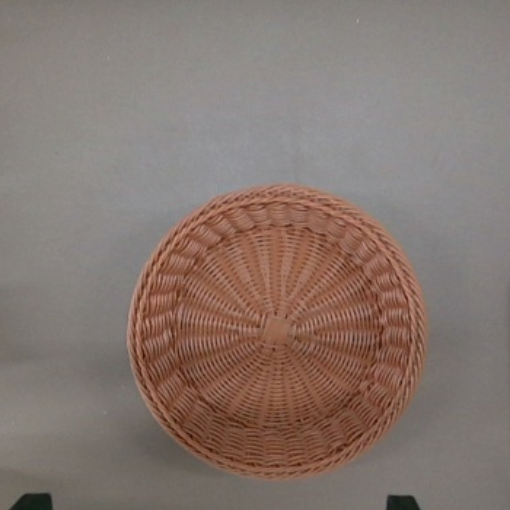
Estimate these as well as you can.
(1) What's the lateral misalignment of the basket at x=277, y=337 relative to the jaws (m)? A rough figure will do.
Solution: Right by 0.03 m.
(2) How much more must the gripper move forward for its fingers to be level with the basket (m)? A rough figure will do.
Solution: ~0.43 m.
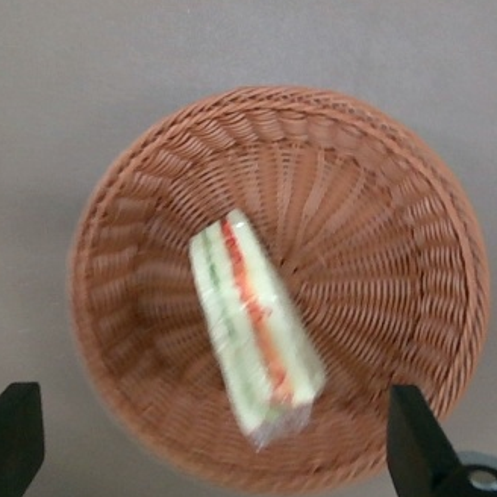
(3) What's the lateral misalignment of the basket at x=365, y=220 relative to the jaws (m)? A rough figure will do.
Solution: Right by 0.09 m.
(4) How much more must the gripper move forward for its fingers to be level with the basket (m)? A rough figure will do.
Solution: ~0.28 m.
